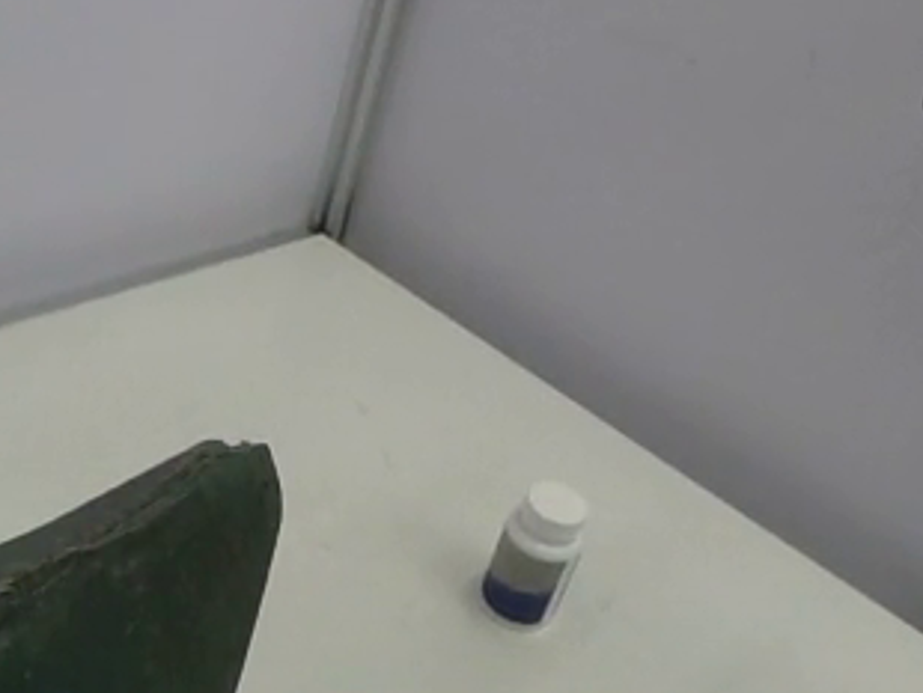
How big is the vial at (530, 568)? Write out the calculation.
Physical span ≈ 9.2 cm
Endpoints: (509, 621), (563, 486)
Span in the image = √((563 − 509)² + (621 − 486)²) = 145 px
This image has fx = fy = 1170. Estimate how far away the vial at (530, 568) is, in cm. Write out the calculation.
Distance = focal length × physical span / span in the image = 1170 × 9.2 / 145 = 74.2 cm
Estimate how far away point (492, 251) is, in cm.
102.4
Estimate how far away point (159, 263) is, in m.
0.945
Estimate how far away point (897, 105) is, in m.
0.826
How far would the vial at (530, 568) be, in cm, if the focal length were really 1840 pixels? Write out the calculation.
Distance = focal length × physical span / span in the image = 1840 × 9.2 / 145 = 116.7 cm
